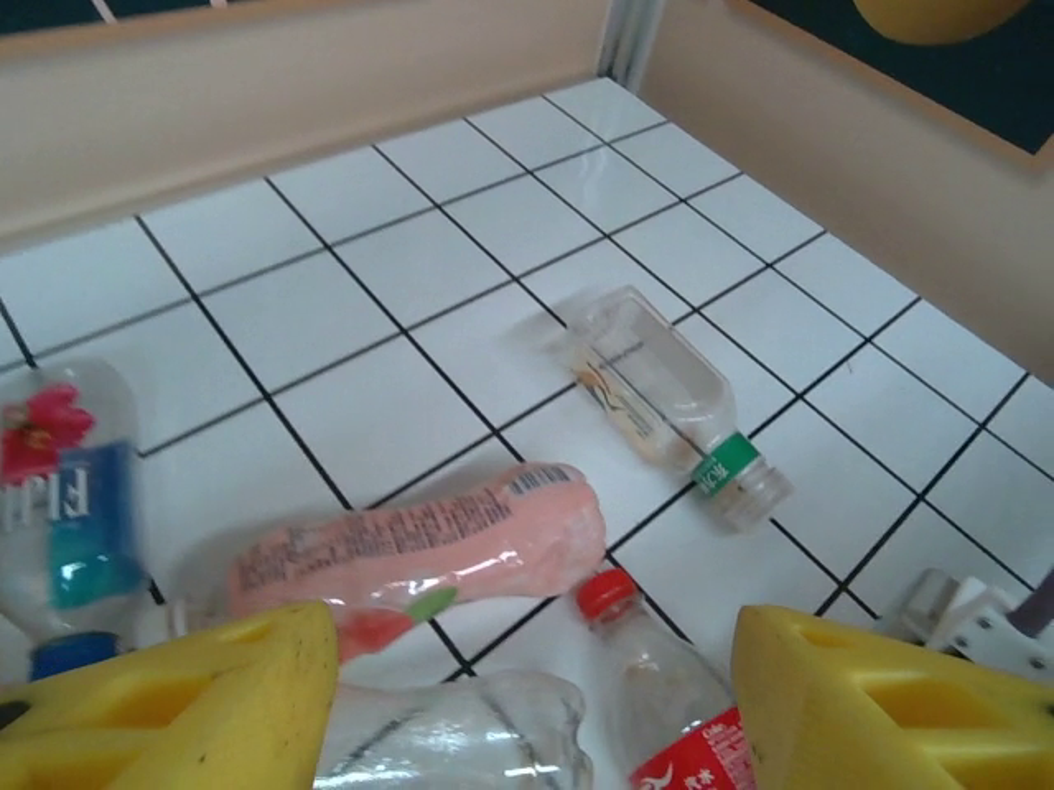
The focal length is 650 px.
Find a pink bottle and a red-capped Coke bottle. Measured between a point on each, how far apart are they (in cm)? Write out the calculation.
Pink bottle: at (412, 552), depth ≈ 28.3 cm
Red-capped Coke bottle: at (676, 700), depth ≈ 32.4 cm
Gap in the image plane ≈ 15.1 cm
Depth gap = 32.4 - 28.3 = 4.1 cm
Distance = √(gap in the image plane² + depth gap²) = √(15.1² + 4.1²) = 15.6 cm
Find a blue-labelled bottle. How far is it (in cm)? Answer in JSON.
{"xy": [66, 511], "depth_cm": 28.0}
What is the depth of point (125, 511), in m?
0.302
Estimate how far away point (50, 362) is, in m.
0.387
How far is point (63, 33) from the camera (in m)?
0.406
